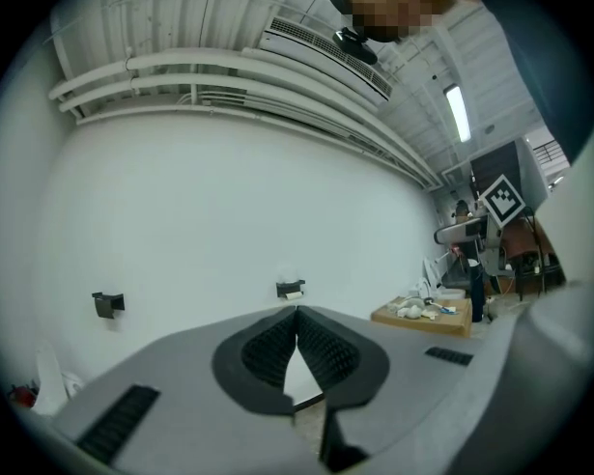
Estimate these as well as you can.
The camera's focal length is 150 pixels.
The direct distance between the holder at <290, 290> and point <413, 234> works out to 217.3 cm.
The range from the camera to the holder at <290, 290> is 85.2 cm.
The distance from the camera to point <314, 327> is 8.4 cm.
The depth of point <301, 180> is 114.6 cm.
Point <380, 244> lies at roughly 143.7 cm from the camera.
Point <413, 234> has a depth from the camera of 192.2 cm.
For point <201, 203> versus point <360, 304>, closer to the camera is point <201, 203>.
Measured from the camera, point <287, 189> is 106.6 cm away.
